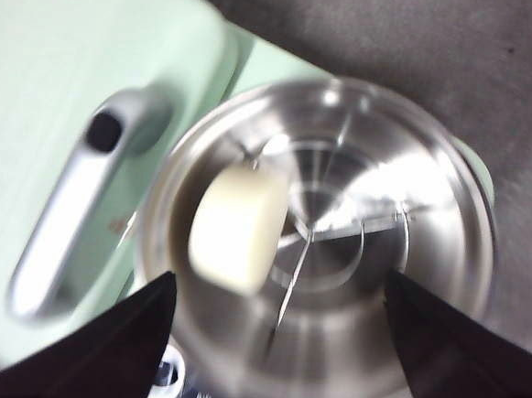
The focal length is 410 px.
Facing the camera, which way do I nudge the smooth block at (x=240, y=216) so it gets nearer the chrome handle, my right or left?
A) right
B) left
A
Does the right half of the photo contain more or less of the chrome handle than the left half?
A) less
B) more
A
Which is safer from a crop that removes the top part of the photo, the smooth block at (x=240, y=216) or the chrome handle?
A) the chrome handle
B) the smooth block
B
